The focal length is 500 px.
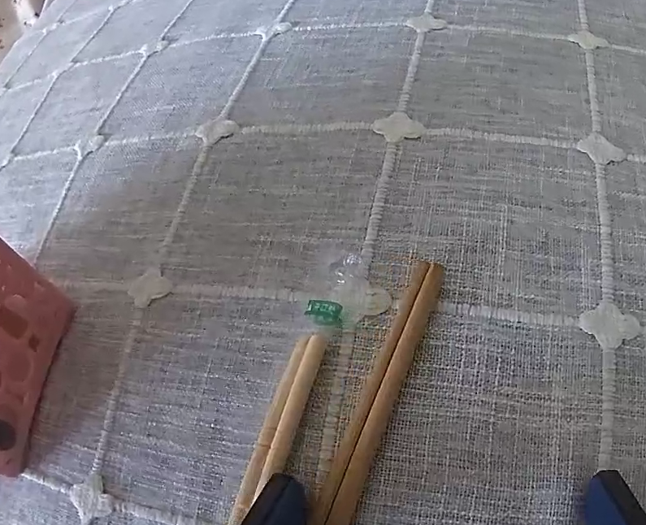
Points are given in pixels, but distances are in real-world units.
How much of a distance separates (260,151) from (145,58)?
12.1cm

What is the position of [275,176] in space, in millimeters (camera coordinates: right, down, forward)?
(-18, -30, 177)

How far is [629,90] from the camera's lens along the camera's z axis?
167mm

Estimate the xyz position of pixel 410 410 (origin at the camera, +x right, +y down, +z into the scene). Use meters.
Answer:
(0.022, 0.038, 0.123)

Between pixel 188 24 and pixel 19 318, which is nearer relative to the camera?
pixel 19 318

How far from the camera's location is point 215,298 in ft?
0.511

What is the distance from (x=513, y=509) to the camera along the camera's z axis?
10.3 cm

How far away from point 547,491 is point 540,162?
107mm

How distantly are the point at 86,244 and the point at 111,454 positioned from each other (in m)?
0.085

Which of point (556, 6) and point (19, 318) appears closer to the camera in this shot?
point (19, 318)

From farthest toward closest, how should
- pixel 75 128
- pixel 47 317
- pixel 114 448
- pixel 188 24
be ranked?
pixel 188 24
pixel 75 128
pixel 47 317
pixel 114 448

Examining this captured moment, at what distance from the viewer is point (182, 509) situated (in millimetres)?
124

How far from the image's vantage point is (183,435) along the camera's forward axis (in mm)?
135

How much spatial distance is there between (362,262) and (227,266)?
4.4 centimetres

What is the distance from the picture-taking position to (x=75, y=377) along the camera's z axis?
155mm

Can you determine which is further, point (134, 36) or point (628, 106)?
point (134, 36)

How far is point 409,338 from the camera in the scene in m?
0.131

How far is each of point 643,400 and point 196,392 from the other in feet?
0.414

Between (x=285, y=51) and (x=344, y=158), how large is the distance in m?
0.080

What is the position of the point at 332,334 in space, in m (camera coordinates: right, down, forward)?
(0.003, 0.020, 0.139)

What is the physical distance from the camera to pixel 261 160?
0.182 metres

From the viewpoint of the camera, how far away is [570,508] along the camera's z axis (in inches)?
3.91

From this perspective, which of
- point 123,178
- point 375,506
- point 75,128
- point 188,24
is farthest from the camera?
point 188,24
